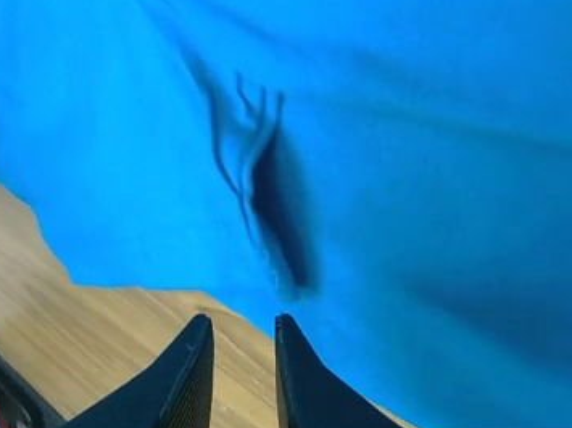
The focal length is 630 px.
The point at (532, 404) closer than 18cm to the lens?

yes

Need the farther of the point at (463, 255) and the point at (197, 89) from the camera.

point at (197, 89)

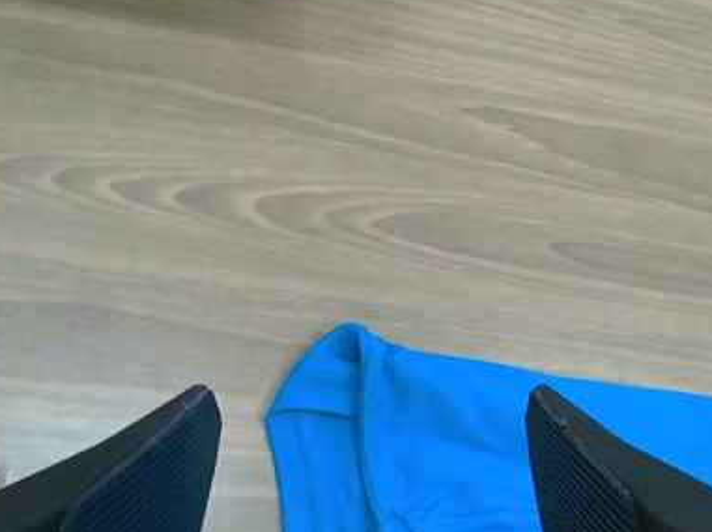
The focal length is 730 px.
The point at (496, 428) closer than 40cm to the lens?

yes

Need the farther of the point at (232, 308) and the point at (505, 157) from the camera.

point at (505, 157)

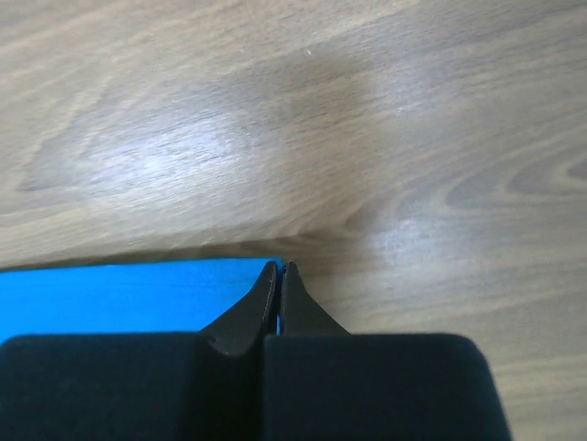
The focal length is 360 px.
The point at (139, 237) closer than 13cm to the lens?

no

Need the farther of the point at (63, 311) and the point at (390, 164) from the camera.

point at (63, 311)

